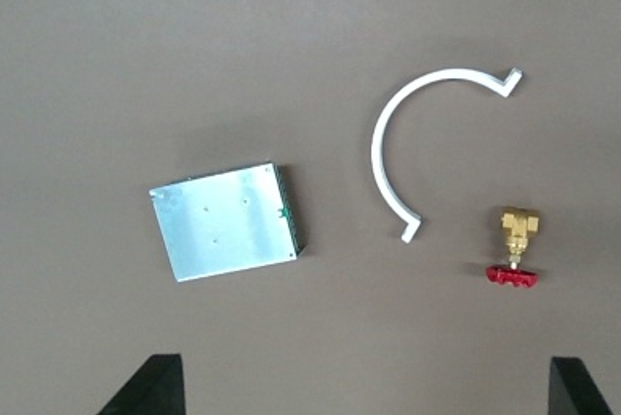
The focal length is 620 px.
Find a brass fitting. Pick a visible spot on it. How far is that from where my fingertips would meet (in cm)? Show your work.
Where the fingertips would meet: at (366, 390), depth ≈ 16.4 cm
Brass fitting: at (519, 221), depth ≈ 59.9 cm
Ahead = object depth - fingertip depth = 59.9 - 16.4 = 43.5 cm
Right of the fingertips ≈ 12.0 cm
Down from the fingertips ≈ 0.2 cm
Straight-line distance = √(ahead² + right² + down²) = √(43.5² + 12.0² + 0.2²) = 45.1 cm
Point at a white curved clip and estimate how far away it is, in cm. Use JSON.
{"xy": [501, 85], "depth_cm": 58.5}
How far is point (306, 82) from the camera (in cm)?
61.9
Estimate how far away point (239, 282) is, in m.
0.660
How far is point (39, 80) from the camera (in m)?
0.638
